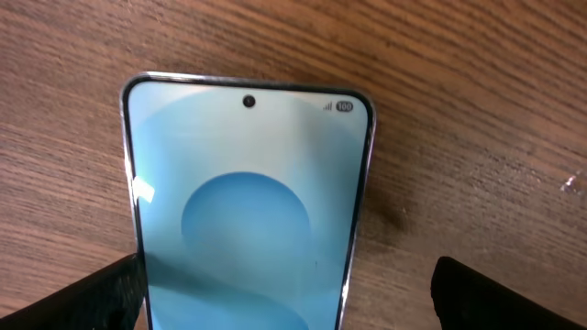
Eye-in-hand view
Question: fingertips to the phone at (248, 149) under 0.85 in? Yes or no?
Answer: no

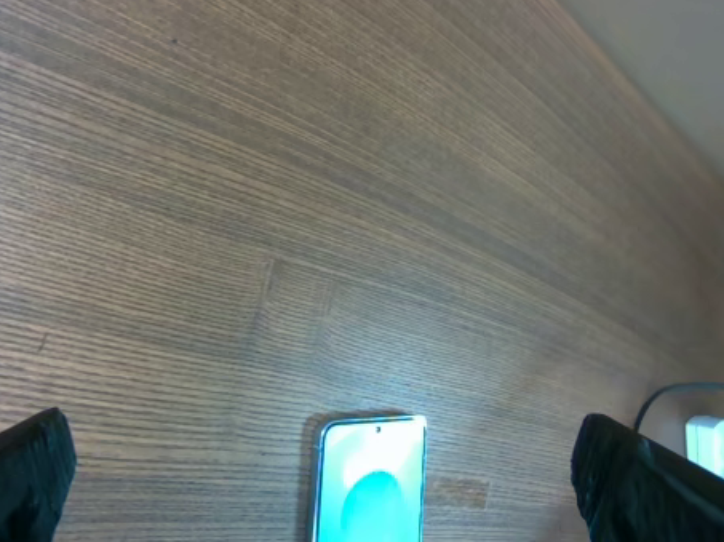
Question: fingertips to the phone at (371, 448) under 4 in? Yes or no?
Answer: no

